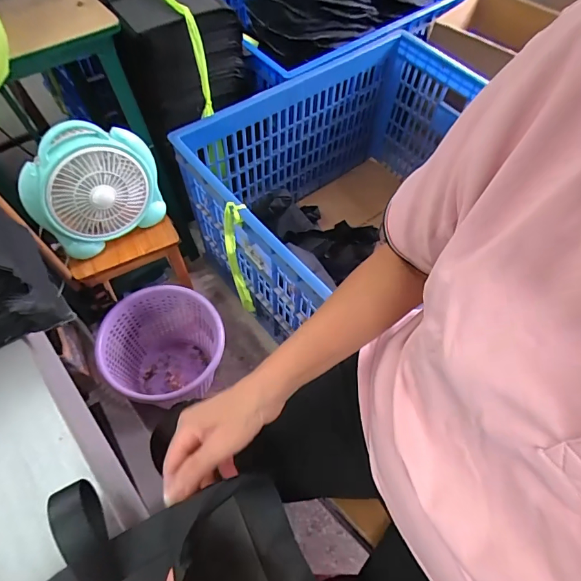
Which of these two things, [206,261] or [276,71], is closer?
[276,71]

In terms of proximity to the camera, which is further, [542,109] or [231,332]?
[231,332]

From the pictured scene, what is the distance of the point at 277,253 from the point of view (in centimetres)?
82.9

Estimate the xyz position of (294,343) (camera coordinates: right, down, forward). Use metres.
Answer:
(0.004, 0.052, 0.402)

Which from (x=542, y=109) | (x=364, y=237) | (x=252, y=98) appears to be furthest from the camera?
(x=364, y=237)

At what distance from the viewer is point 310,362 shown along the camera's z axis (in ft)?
1.325

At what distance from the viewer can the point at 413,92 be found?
1273 millimetres

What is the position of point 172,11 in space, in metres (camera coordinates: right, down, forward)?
(-0.266, -0.628, 0.921)

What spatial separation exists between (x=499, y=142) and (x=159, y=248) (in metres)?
0.754

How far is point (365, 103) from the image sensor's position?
4.339ft

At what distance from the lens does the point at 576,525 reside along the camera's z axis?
0.215 metres

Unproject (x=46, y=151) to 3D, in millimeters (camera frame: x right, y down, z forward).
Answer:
(-411, -234, 690)

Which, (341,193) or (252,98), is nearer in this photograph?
(252,98)

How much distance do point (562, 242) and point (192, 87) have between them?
1.049 meters

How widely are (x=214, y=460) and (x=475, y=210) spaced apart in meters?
0.287

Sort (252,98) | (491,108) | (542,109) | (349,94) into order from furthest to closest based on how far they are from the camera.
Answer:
(349,94) > (252,98) > (491,108) > (542,109)

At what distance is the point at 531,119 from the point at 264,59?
1085mm

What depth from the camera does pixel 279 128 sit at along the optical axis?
3.780 ft

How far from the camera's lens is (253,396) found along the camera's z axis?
1.254ft

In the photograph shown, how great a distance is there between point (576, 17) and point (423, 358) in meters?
0.221

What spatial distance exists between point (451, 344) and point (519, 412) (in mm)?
55

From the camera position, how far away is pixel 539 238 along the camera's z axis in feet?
0.679

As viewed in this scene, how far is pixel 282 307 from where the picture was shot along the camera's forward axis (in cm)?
101.9
